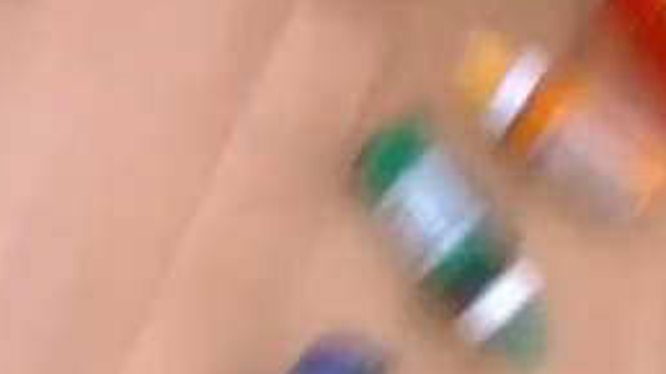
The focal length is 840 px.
Looking at the green bottle, how wide is it (m)?
0.039 metres
What's the physical length of the green bottle (m)?
0.124 metres
I'd like the distance from the camera to the green bottle. Answer in m.
0.352 metres
